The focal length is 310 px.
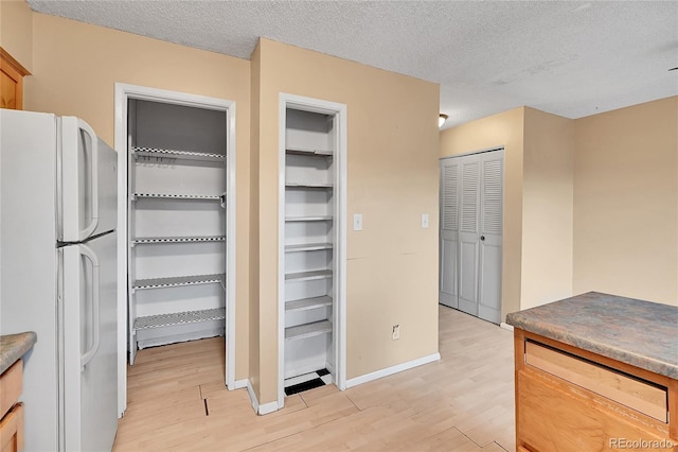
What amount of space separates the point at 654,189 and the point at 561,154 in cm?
93

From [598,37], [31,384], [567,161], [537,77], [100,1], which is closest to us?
[31,384]

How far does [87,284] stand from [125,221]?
0.89 m

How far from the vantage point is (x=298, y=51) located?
7.19 feet

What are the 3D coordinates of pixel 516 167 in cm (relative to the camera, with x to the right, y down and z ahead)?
(198, -66, 352)

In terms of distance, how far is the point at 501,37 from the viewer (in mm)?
2082

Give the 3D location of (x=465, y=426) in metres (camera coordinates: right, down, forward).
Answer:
(0.81, 1.27, 2.01)

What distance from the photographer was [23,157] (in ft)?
3.70

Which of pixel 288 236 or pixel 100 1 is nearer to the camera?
pixel 100 1

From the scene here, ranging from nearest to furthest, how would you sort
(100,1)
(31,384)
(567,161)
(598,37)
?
(31,384) < (100,1) < (598,37) < (567,161)

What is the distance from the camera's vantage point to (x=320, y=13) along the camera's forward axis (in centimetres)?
182

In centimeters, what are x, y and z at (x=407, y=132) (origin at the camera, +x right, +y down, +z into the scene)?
(58, -80, 268)

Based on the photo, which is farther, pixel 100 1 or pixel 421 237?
pixel 421 237

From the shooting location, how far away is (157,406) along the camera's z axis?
2.16m

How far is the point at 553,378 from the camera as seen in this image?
1.19 m

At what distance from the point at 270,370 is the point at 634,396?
186 cm

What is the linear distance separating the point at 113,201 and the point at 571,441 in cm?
236

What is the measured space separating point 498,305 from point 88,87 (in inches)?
169

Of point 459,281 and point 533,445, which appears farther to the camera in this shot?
point 459,281

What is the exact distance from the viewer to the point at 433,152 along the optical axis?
111 inches

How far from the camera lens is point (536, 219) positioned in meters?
3.58

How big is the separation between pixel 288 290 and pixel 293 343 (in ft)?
1.41

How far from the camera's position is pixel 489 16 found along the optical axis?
1.85 metres
